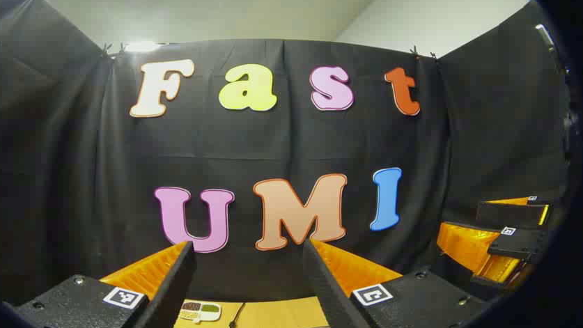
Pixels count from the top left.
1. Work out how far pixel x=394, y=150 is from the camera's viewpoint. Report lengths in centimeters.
84.8 cm
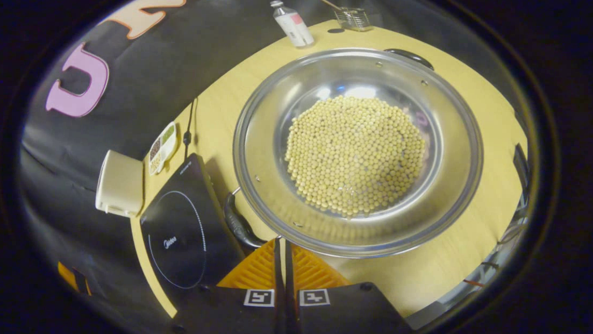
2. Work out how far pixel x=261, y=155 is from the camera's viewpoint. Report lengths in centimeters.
22.5 cm
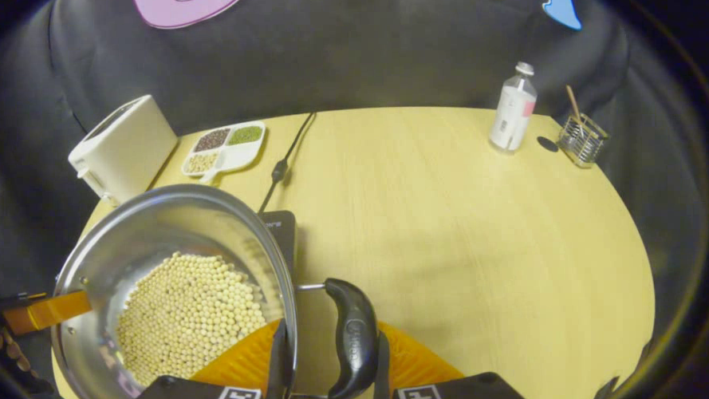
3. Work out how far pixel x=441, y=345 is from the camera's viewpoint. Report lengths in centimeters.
21.3 cm
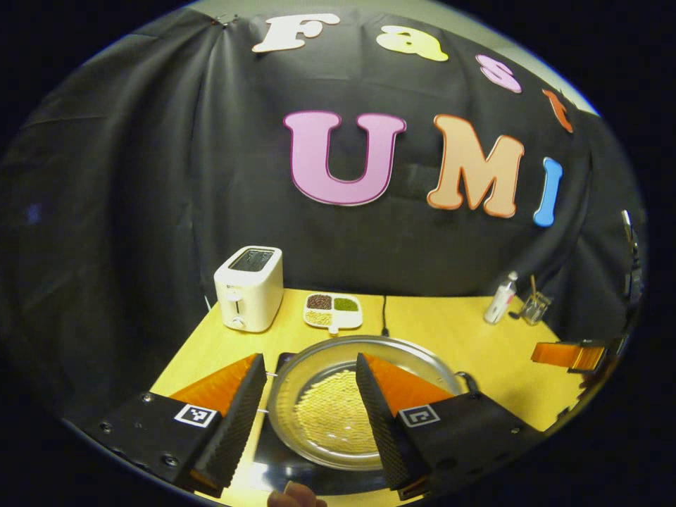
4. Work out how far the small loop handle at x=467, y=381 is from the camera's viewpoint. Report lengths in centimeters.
35.1 cm
